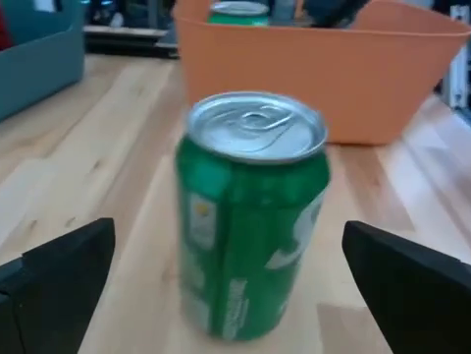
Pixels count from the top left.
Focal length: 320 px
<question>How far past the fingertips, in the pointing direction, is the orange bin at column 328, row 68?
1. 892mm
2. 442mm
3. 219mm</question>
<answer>3</answer>
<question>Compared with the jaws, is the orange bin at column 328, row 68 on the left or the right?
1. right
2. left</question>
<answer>1</answer>
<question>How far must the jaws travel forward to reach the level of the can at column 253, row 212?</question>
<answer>12mm.</answer>
